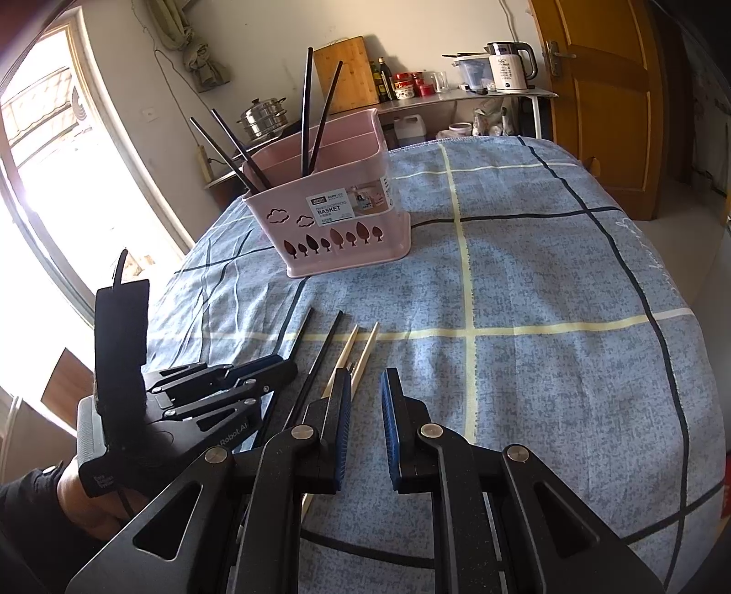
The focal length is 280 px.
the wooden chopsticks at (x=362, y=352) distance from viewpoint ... 21.6 centimeters.
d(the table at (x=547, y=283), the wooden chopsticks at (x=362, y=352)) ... 16.3 centimeters.
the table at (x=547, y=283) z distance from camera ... 19.5 centimeters.
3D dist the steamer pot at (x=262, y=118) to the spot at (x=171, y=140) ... 53.3 centimeters.
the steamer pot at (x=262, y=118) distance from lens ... 116.7 centimeters.
